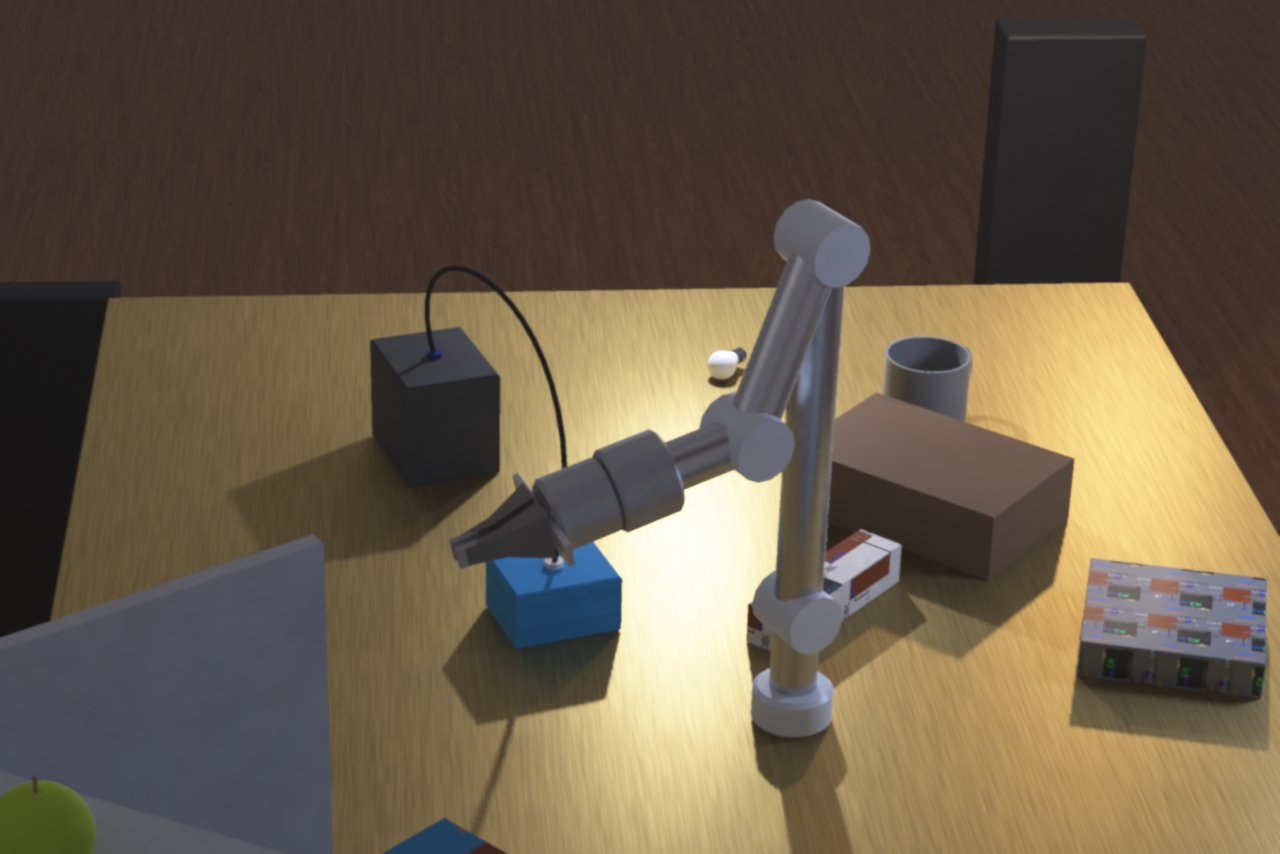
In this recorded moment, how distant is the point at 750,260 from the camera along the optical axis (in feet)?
17.891

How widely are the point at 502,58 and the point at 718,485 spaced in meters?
3.703

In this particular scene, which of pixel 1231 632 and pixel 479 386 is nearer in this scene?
pixel 1231 632

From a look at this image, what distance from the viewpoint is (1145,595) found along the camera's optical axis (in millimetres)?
2609

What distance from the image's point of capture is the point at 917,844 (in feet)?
7.594

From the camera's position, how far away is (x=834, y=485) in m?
2.771

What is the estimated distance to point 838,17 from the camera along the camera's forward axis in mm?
6741

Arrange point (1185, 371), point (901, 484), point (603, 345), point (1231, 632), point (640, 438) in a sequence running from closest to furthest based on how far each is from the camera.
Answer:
point (640, 438) < point (1231, 632) < point (901, 484) < point (603, 345) < point (1185, 371)

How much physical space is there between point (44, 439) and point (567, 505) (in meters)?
1.668

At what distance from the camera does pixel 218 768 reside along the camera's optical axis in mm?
1914

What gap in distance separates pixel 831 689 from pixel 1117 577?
339 mm

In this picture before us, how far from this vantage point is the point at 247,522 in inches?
108.87

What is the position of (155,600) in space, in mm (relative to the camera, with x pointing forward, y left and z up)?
(1828, 310, -111)

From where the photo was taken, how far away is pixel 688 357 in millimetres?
3119

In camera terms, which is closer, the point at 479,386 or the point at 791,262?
the point at 791,262

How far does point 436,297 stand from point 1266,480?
6.363ft

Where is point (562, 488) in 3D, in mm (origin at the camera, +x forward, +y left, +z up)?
(2207, 60, -47)

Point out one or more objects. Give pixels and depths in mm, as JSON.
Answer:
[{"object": "box", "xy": [1174, 628], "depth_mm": 2558}]
